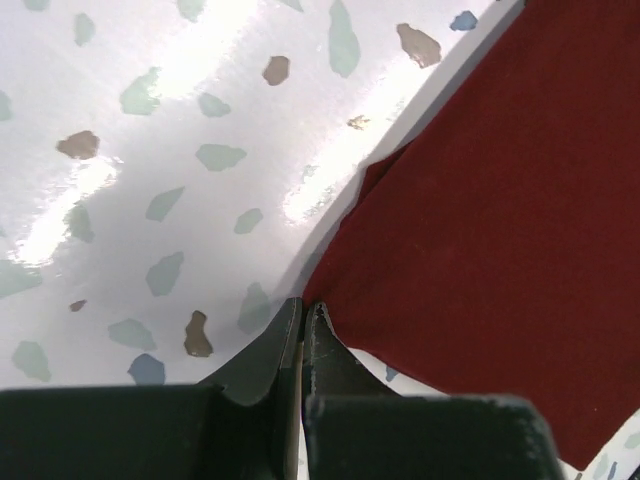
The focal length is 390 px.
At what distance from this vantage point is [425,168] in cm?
15.8

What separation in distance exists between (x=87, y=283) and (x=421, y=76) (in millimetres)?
140

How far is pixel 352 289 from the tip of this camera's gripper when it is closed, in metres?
0.024

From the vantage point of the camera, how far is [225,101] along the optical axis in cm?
12.7

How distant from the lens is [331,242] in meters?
0.152

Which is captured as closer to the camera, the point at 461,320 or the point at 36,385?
the point at 36,385

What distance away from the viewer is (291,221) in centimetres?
14.5

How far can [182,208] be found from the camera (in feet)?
0.431

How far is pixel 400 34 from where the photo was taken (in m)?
0.140

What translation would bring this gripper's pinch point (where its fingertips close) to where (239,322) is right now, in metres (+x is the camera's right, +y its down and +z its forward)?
(-0.025, 0.006, 0.001)

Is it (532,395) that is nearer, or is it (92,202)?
(92,202)

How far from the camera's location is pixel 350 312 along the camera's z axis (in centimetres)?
16.5

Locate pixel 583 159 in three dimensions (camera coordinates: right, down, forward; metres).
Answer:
(0.122, -0.040, 0.182)

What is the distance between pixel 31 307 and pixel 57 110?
0.063 metres

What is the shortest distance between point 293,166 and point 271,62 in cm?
3.5

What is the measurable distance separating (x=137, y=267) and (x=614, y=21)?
216 millimetres

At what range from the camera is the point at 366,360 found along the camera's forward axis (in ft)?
0.577

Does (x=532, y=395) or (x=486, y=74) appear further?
(x=532, y=395)

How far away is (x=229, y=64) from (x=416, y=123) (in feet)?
0.238

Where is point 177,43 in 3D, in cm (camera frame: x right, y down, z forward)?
(-4.6, -6.1, 11.8)

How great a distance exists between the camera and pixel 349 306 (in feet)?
0.537

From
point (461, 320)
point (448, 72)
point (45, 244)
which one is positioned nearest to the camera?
point (45, 244)

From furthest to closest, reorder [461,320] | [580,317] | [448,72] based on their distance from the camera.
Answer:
[580,317] > [461,320] > [448,72]

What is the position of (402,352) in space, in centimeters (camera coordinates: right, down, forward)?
(3.5, 5.0, 18.0)

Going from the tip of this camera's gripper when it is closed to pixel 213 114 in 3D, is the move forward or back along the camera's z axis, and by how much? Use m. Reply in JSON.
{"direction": "back", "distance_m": 0.021}

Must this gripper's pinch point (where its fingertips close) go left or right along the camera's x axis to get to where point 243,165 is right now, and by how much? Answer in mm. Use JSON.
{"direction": "left", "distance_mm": 20}

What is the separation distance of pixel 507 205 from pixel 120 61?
16.1 centimetres
